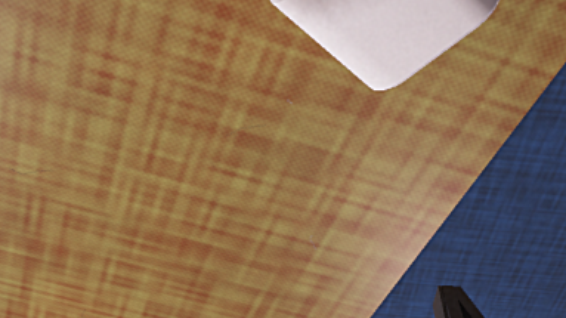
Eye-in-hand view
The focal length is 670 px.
Give the distance from the end effector fingertips to the surface at (x=288, y=222).
Answer:
3.2 inches.
